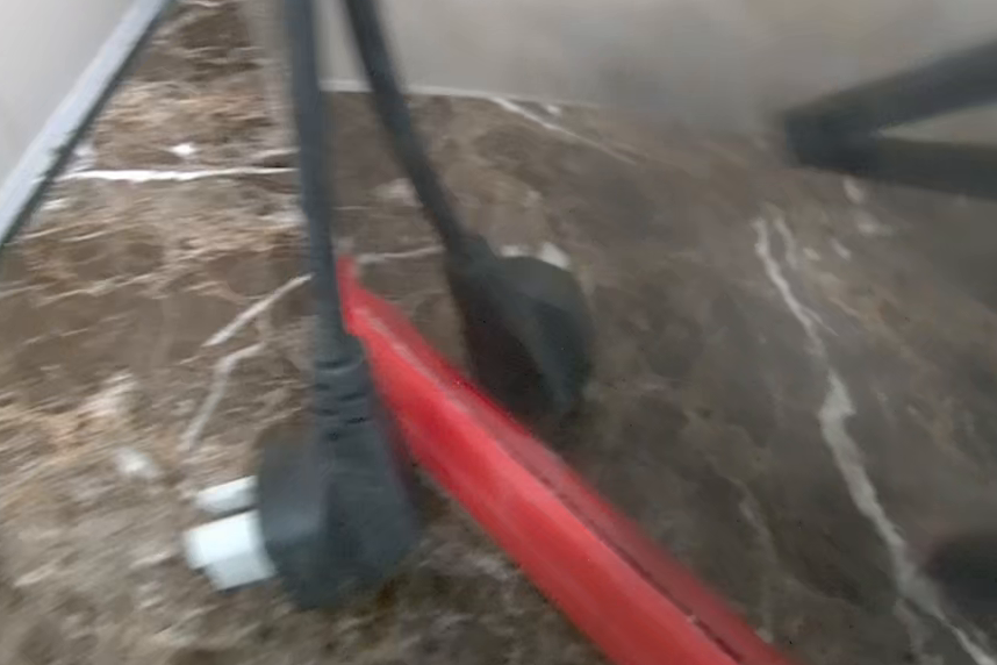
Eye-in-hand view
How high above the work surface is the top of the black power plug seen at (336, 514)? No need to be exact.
57 millimetres
